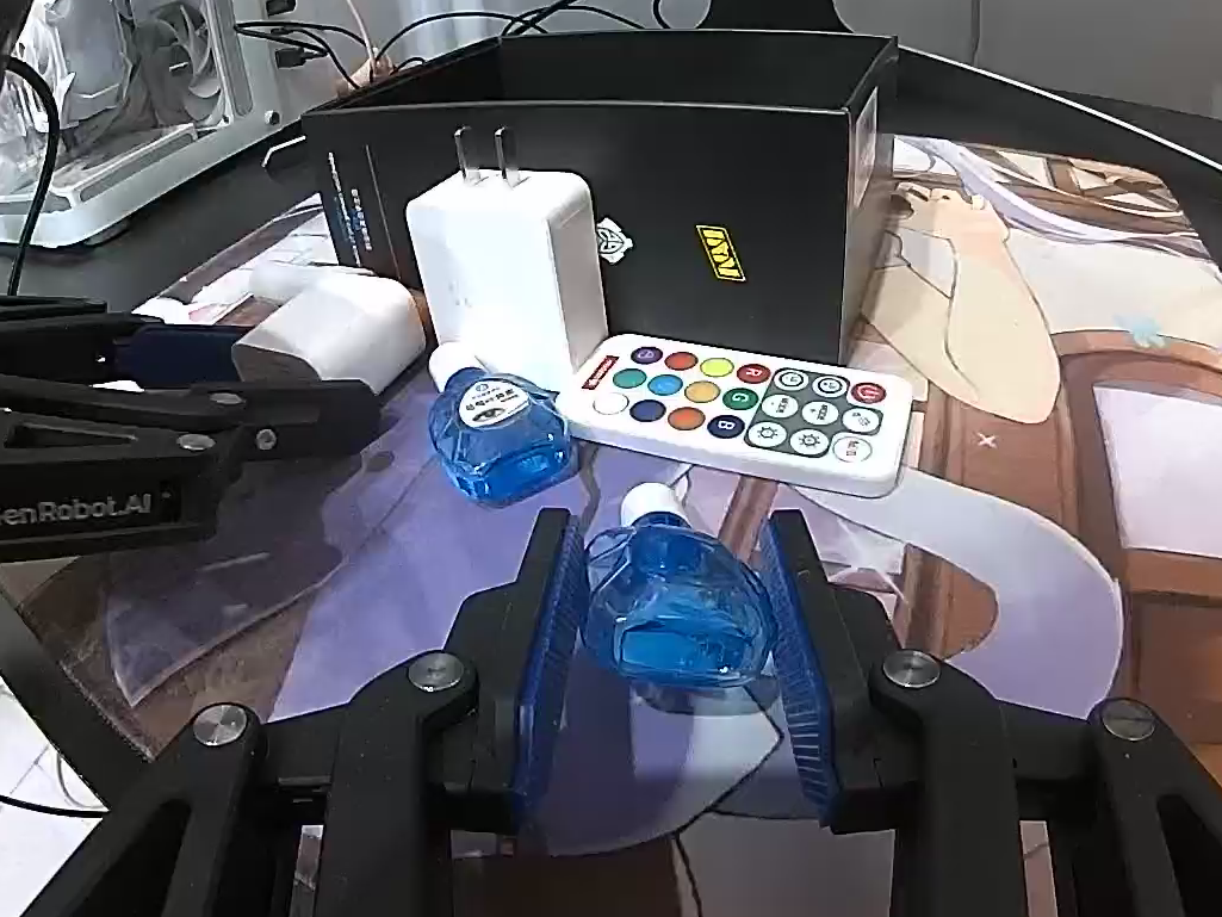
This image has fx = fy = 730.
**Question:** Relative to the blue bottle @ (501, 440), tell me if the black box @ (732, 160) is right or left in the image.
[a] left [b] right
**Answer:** b

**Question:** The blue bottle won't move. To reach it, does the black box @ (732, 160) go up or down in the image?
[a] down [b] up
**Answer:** a

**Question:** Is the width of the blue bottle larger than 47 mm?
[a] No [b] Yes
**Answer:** a

